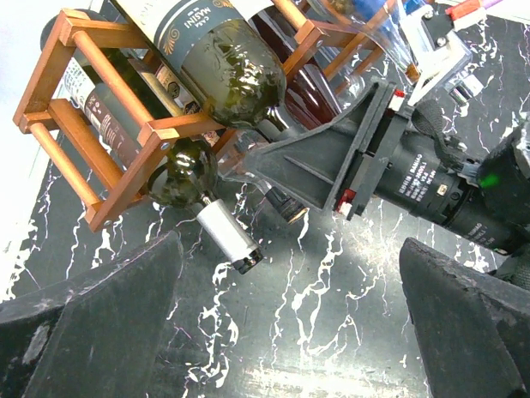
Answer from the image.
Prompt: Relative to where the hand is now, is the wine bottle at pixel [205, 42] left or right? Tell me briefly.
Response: The answer is left.

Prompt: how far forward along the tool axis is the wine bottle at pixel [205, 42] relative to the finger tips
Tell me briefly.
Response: Estimated 181 mm.

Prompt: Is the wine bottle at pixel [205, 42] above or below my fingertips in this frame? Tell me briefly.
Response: The wine bottle at pixel [205, 42] appears above the fingertips in the frame.

